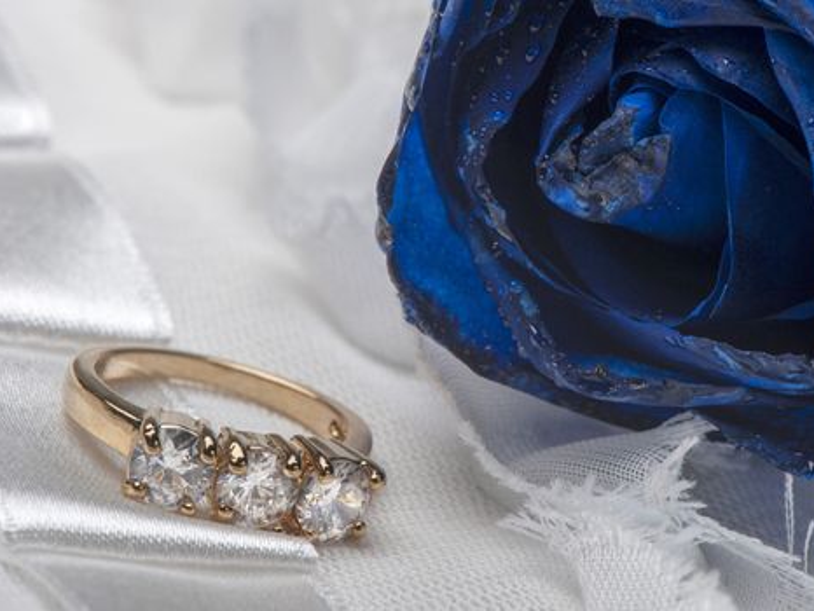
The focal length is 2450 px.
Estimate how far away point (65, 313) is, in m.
0.186
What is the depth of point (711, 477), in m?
0.164
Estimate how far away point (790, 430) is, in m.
0.150
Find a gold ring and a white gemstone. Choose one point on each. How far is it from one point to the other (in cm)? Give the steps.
Gold ring: at (229, 456), depth ≈ 16.0 cm
White gemstone: at (173, 470), depth ≈ 16.0 cm
Offset across the image ≈ 0.4 cm
Depth offset = 16.0 - 16.0 = 0.0 cm
Distance = √(offset across the image² + depth offset²) = √(0.4² + 0.0²) = 0.4 cm
